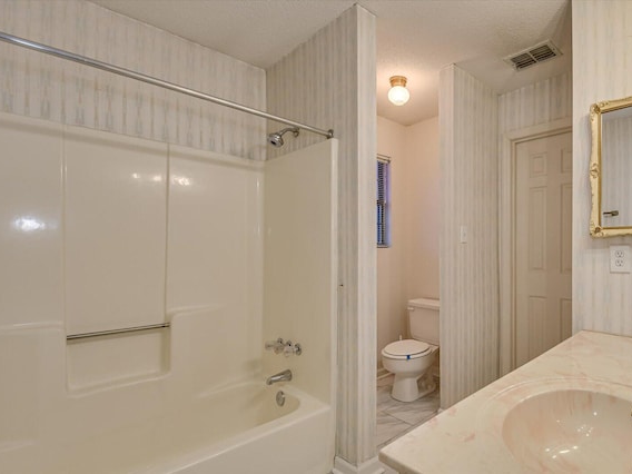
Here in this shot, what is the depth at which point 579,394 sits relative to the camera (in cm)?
93

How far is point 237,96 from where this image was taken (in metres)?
2.41

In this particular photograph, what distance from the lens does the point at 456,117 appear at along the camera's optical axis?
2520mm

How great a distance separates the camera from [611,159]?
1.54 meters

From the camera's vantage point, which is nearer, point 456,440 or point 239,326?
point 456,440

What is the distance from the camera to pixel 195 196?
215 cm

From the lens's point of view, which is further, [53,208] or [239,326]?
[239,326]

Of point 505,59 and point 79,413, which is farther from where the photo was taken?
point 505,59

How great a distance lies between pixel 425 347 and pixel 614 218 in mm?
1699

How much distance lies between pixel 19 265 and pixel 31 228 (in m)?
0.17

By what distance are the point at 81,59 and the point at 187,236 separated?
3.35ft

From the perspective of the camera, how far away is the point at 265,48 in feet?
7.41

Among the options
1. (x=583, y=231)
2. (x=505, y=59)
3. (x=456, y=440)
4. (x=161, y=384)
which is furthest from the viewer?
(x=505, y=59)

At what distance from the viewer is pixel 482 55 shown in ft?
7.71

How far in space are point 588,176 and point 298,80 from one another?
5.26 feet

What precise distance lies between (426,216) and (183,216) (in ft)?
7.39

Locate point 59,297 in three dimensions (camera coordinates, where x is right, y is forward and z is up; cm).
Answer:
(-118, 172, -28)

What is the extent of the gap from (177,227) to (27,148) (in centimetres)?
74

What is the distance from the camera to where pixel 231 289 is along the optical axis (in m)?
2.28

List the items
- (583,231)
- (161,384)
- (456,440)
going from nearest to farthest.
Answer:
1. (456,440)
2. (583,231)
3. (161,384)

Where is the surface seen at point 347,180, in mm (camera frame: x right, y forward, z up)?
(165, 1890, 289)

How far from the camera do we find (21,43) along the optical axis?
1216mm

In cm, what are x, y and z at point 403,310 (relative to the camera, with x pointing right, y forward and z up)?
(86, 359, -73)
